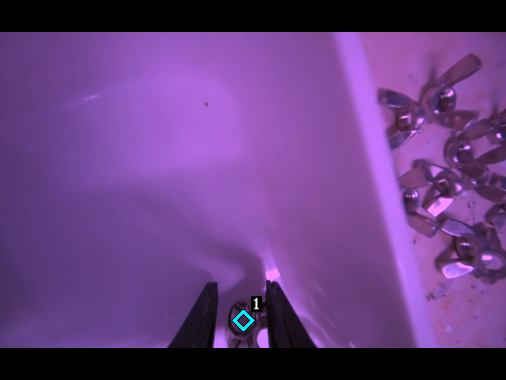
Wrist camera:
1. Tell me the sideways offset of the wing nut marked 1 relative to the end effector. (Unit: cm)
0.2 cm left
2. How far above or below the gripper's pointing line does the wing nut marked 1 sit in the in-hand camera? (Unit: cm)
1.0 cm down
